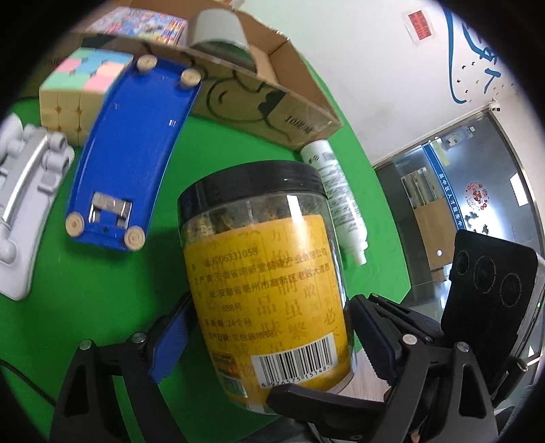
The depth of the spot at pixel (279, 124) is 21.0 centimetres.
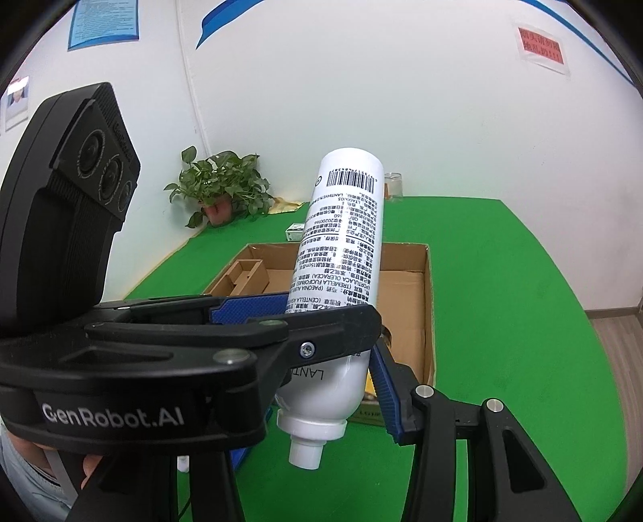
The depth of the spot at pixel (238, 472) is 24.7 centimetres.
